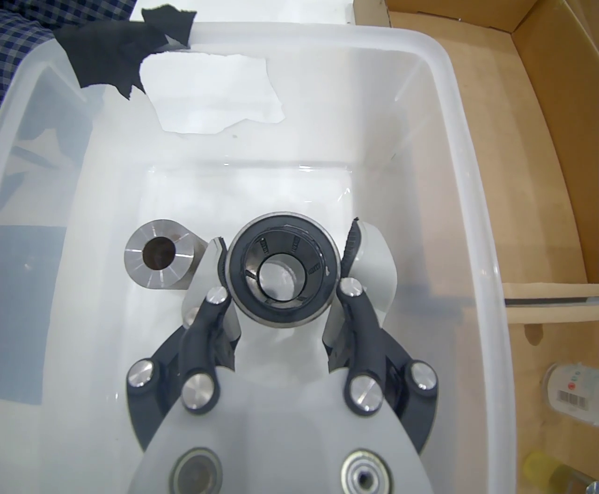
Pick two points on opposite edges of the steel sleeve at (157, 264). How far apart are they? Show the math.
Actual size ≈ 3.8 cm
Edge pixels: (147, 288), (176, 222)
Size in the image = √((176 - 147)² + (288 - 222)²) = 72 px
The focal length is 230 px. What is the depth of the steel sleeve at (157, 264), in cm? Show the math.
Depth = focal length × actual size / size in the image = 230 × 3.8 / 72 = 12.1 cm
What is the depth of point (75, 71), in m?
0.104
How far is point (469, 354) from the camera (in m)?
0.074
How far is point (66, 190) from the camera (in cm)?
12.1
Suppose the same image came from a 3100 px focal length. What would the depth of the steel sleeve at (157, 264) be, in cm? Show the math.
Depth = focal length × actual size / size in the image = 3100 × 3.8 / 72 = 163.6 cm
